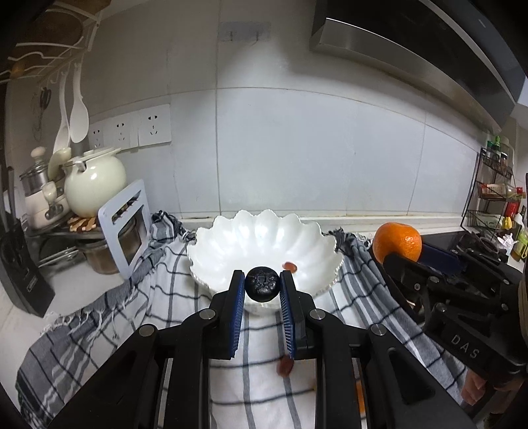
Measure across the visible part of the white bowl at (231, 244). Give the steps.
Actual size ≈ 27.9 cm
Opposite edges: (187, 252), (340, 253)
Size in the image = √((340 − 187)² + (253 − 252)²) = 153 px
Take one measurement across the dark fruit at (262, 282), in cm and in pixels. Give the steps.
Actual size ≈ 2.3 cm
Opposite edges: (262, 266), (262, 303)
Size in the image = 303 − 266 = 37 px
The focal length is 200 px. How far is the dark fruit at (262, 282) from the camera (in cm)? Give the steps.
Depth = focal length × actual size / size in the image = 200 × 2.3 / 37 = 12.4 cm
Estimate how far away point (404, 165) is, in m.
0.47
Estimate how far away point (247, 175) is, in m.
0.46
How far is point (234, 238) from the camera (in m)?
0.45
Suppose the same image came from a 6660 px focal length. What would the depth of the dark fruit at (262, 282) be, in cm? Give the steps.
Depth = focal length × actual size / size in the image = 6660 × 2.3 / 37 = 414.0 cm
